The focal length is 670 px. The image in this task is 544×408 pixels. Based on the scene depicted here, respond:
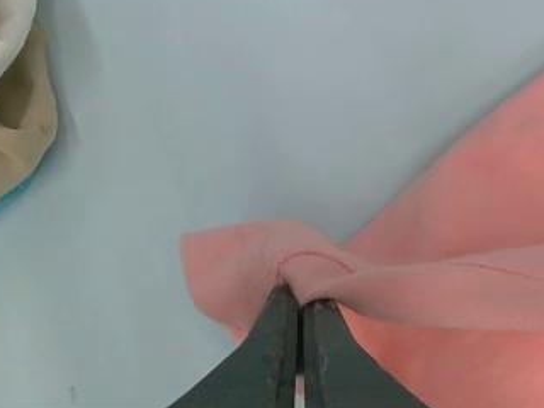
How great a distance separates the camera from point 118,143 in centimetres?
33.8

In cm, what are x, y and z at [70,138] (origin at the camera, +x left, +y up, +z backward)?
(10.5, 3.4, -35.3)

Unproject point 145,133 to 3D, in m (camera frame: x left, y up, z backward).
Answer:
(0.062, 0.034, -0.331)

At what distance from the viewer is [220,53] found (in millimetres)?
315

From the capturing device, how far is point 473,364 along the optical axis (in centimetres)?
24.5

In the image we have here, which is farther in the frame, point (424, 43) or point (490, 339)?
point (424, 43)

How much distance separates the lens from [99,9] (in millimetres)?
352

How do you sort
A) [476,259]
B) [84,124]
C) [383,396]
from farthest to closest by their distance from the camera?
[84,124] → [476,259] → [383,396]

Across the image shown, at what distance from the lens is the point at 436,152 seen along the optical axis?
10.34 inches

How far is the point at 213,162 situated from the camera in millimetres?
311

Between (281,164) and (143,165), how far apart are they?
0.248ft

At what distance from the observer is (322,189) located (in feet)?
0.93

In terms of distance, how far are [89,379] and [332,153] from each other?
0.17 metres

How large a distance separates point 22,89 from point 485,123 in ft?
0.73

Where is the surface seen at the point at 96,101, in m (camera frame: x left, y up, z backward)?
(0.090, 0.053, -0.348)

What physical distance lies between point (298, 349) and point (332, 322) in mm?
13

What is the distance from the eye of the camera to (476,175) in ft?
0.81

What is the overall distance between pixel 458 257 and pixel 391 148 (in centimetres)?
5.4

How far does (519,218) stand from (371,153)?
6.6 cm

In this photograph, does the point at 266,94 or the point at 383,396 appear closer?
the point at 383,396

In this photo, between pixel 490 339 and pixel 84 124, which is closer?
pixel 490 339

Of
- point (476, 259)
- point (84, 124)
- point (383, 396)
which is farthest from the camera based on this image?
point (84, 124)

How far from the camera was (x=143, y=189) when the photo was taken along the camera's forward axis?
32.8 cm
